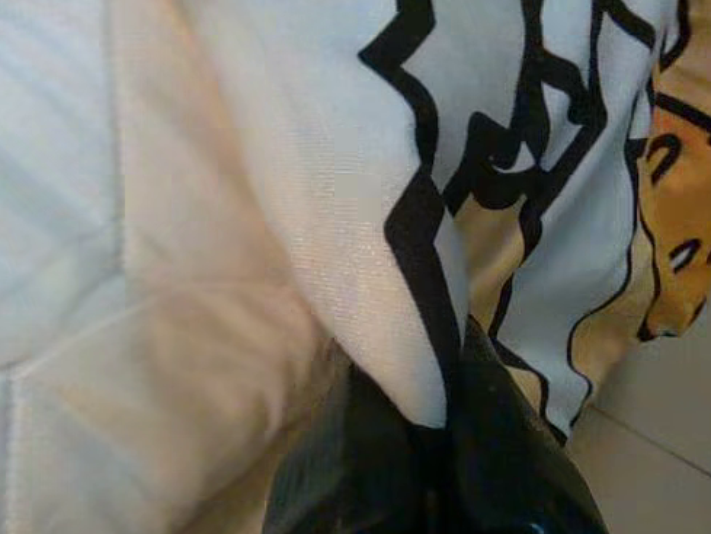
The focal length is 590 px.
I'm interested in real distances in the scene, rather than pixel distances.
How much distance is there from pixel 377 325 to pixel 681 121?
0.276 m

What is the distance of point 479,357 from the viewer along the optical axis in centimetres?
7.1

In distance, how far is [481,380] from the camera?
68 millimetres

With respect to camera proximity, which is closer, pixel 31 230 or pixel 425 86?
pixel 425 86

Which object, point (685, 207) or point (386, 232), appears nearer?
point (386, 232)

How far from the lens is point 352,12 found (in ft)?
0.259

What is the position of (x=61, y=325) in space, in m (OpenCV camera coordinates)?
(-0.063, 0.013, 0.126)

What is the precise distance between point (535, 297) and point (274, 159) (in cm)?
9.3

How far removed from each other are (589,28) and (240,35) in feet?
0.255

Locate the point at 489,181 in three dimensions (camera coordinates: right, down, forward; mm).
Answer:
(24, -15, 106)

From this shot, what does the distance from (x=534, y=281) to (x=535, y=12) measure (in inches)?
2.38

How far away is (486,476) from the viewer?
60 millimetres

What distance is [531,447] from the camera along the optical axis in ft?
0.202

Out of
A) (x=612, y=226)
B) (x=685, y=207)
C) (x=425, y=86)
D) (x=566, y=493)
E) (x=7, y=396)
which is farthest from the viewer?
(x=685, y=207)

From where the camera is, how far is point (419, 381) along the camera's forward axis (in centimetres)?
6.5

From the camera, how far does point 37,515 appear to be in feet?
0.378

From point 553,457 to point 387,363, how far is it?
2.0cm

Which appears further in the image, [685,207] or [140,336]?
[685,207]

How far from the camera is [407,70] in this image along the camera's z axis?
0.079 m

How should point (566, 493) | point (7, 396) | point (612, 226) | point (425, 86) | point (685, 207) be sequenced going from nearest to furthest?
point (566, 493), point (425, 86), point (7, 396), point (612, 226), point (685, 207)

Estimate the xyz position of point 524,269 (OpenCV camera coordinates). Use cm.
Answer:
(3.8, 0.1, 13.4)

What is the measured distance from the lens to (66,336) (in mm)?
125

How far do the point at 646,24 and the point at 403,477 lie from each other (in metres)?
0.127
